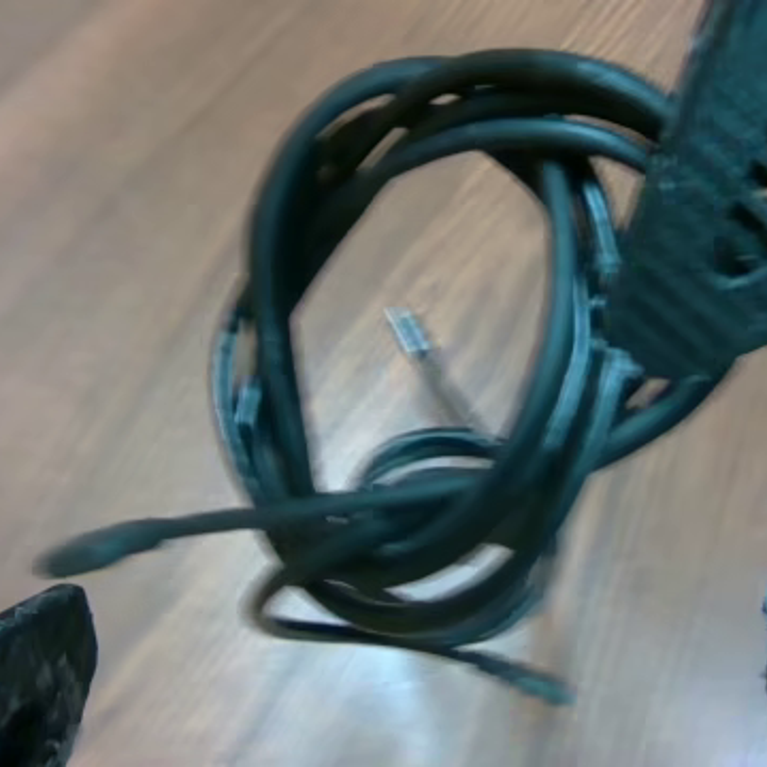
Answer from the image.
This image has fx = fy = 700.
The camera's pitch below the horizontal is 62 deg.
